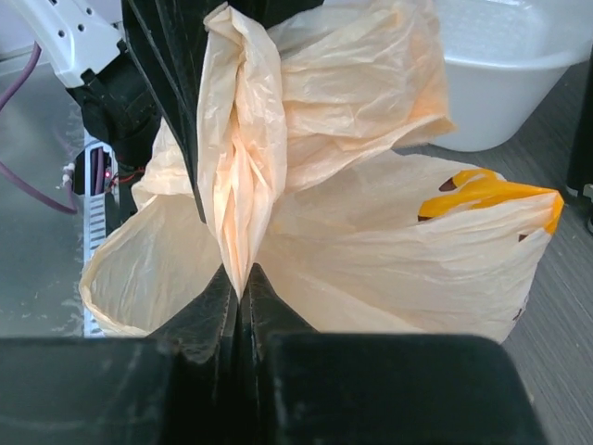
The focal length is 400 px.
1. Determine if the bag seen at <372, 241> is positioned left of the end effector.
no
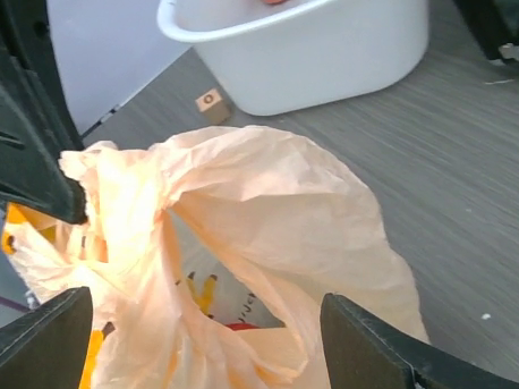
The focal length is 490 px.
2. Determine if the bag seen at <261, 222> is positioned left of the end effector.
no
